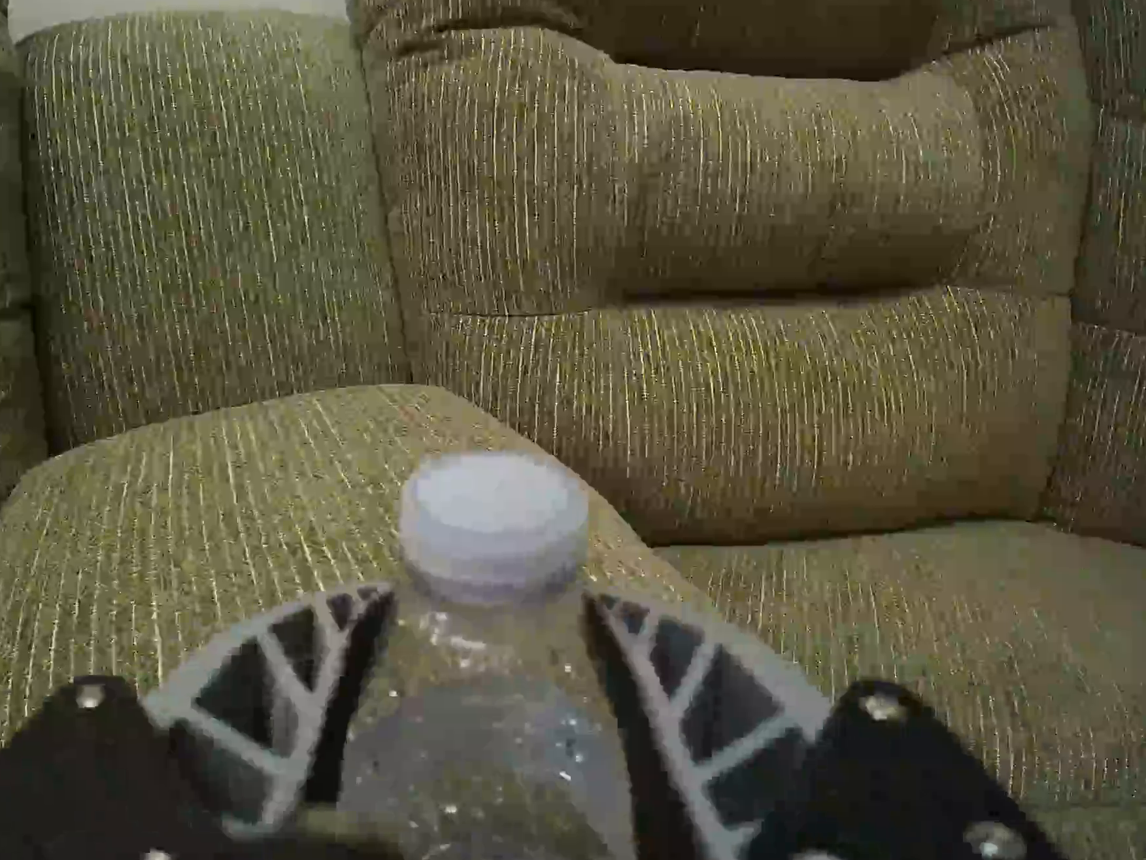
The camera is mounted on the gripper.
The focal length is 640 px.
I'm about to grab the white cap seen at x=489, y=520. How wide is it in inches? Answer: 1.1
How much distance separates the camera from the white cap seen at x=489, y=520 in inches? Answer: 3.6
